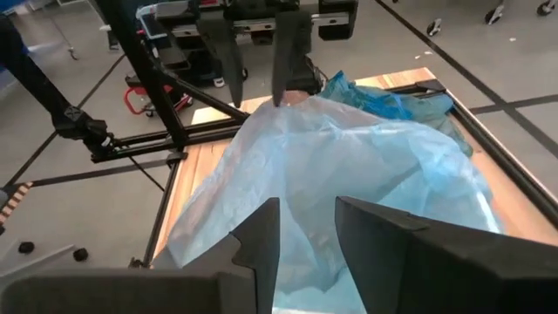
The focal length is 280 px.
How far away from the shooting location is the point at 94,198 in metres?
1.873

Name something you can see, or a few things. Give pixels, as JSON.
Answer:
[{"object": "pale bag", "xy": [349, 166]}]

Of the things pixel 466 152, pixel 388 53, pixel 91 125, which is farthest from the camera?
pixel 388 53

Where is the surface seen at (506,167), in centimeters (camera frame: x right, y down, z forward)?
(45.4, 1.8, 56.2)

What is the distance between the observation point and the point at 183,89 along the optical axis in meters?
0.708

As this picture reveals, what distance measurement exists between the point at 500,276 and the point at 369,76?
8.339 feet

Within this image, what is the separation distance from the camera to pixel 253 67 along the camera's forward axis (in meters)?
3.038

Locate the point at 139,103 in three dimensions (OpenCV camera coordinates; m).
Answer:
(-1.299, -0.511, 2.577)

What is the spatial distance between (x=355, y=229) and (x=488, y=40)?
126.01 inches

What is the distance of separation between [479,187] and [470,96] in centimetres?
215.5

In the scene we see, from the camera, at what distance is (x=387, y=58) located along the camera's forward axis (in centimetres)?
254.2

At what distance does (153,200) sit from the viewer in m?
1.764

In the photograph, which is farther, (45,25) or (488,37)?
(45,25)

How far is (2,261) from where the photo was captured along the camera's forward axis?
4.721 ft

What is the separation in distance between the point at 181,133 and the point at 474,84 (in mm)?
2188

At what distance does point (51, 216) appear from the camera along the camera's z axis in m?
1.817

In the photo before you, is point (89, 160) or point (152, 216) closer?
point (152, 216)

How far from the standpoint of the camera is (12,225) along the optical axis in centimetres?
182.2
